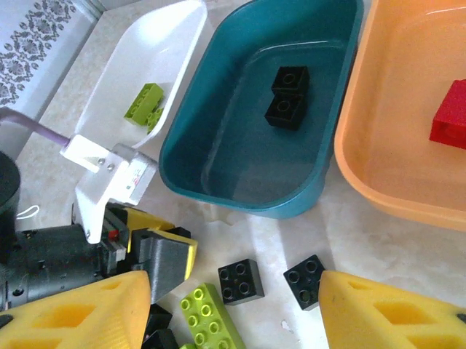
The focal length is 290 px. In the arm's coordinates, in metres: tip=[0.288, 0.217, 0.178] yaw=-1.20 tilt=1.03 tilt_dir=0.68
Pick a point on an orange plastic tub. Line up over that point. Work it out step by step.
Orange plastic tub: at (393, 167)
Where the gripper would land: (330, 313)
Error right in the picture ≈ 0.072 m
Error up in the picture ≈ 0.111 m
Picture right, in the arm's axes = (cos(yaw), sin(yaw)) = (cos(-1.20), sin(-1.20)) = (0.362, -0.932)
Picture up, in the arm's axes = (-sin(yaw), cos(yaw)) = (0.932, 0.362)
Move = error right × picture right + error up × picture up = 0.072 × (0.362, -0.932) + 0.111 × (0.932, 0.362) = (0.130, -0.027) m
New position = tip + move = (0.288, 0.217) + (0.130, -0.027) = (0.418, 0.190) m
Distance to move = √(0.130² + (-0.027)²) = 0.133 m
Lined up before the move (within 0.02 m)? 0.133 ≥ 0.02, so no
